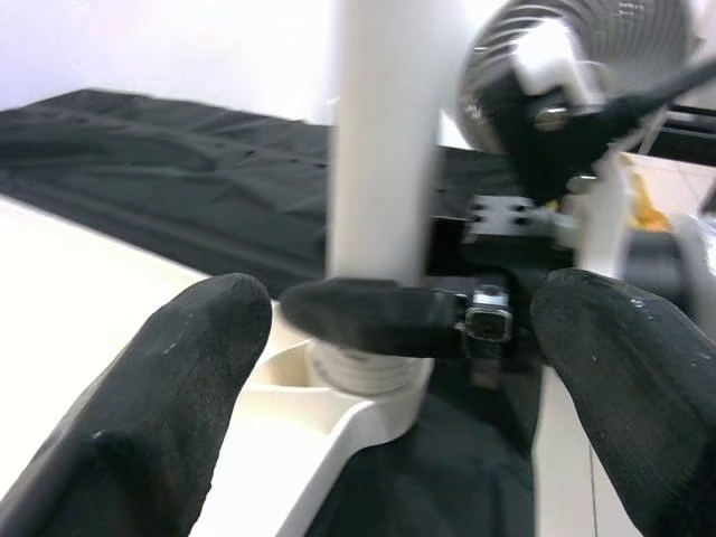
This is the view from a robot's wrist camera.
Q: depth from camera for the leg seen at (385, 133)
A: ~139 mm
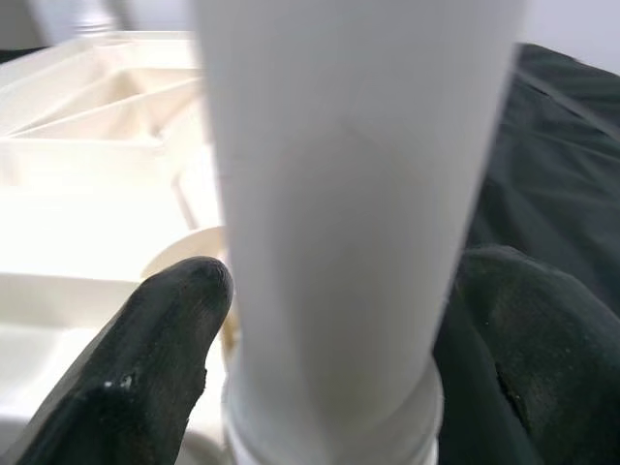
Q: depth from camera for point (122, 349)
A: ~60 mm
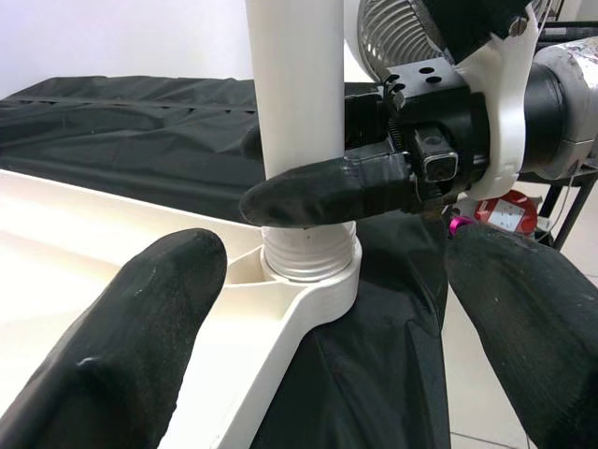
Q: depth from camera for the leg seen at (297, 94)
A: ~146 mm
